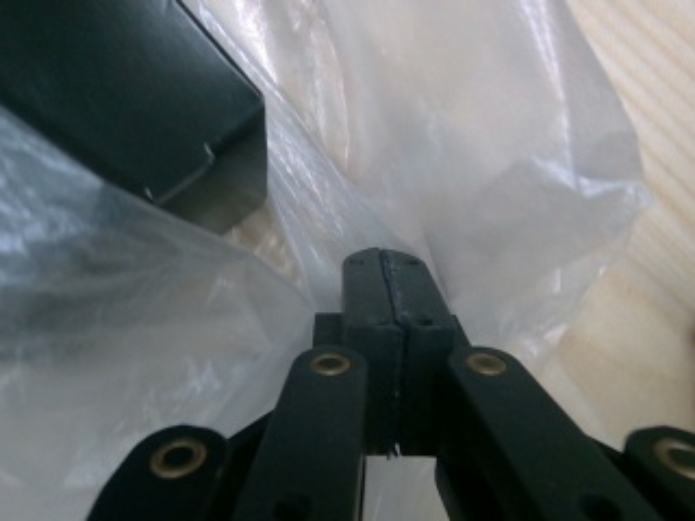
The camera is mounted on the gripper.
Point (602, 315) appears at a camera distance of 12.3 cm.
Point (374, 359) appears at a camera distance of 7.9 cm.
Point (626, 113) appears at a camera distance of 13.3 cm.
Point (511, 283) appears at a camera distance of 9.9 cm.
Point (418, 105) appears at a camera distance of 10.7 cm.
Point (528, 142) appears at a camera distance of 10.9 cm.
